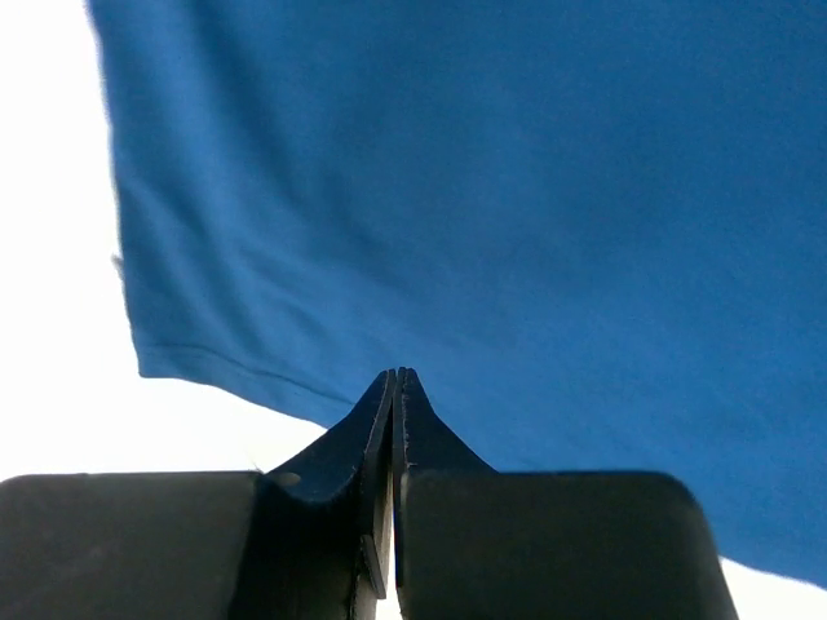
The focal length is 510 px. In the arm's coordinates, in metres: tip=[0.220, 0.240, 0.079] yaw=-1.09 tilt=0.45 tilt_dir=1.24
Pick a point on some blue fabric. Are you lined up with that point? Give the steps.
Blue fabric: at (552, 207)
Spot straight below the gripper: (446, 293)
Offset right in the picture ≈ 0.034 m
Offset up in the picture ≈ 0.037 m
Picture right, in the arm's axes = (cos(yaw), sin(yaw)) = (cos(-1.09), sin(-1.09)) = (0.462, -0.887)
Picture up, in the arm's axes = (-sin(yaw), cos(yaw)) = (0.887, 0.462)
Move = offset right × picture right + offset up × picture up = 0.034 × (0.462, -0.887) + 0.037 × (0.887, 0.462) = (0.049, -0.013) m
Target = tip + move = (0.220, 0.240) + (0.049, -0.013) = (0.269, 0.227) m
Length of the move = √(0.049² + (-0.013)²) = 0.051 m
Lined up (within 0.02 m)? 0.051 ≥ 0.02, so no
